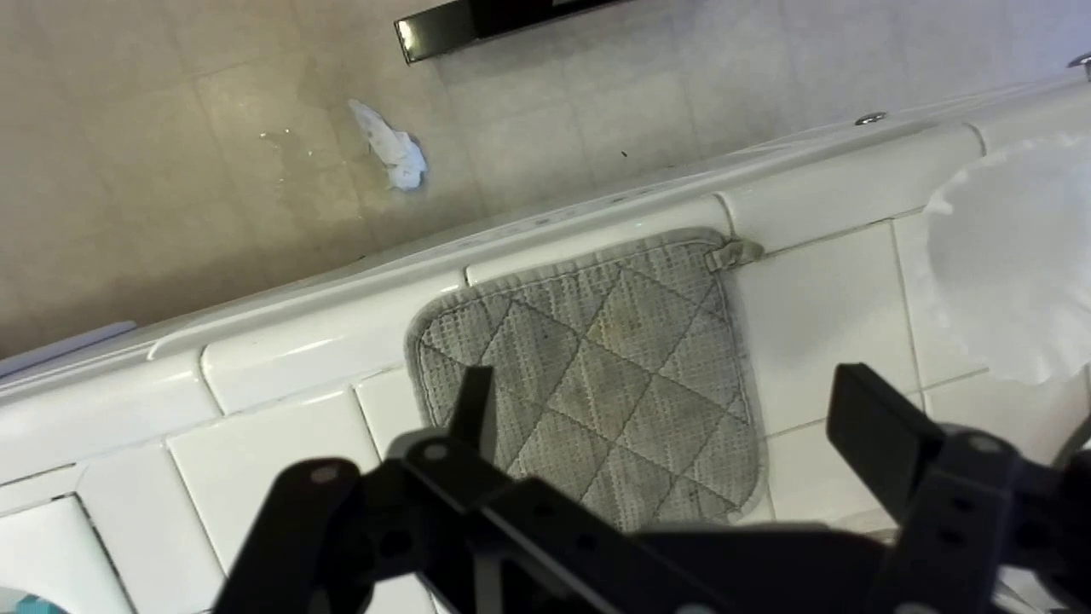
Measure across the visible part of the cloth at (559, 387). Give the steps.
True size ~ 20.1 cm
Edges: (418, 400), (750, 370)
Size in the image = sqrt((750 - 418)**2 + (400 - 370)**2) = 333 px
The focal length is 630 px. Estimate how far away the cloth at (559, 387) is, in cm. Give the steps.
Distance = focal length * true size / size in the image = 630 * 20.1 / 333 = 38.0 cm
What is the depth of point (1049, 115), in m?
0.364
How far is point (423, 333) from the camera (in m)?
0.363
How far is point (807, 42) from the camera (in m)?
1.216
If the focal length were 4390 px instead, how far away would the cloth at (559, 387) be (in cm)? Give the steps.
Distance = focal length * true size / size in the image = 4390 * 20.1 / 333 = 265.0 cm
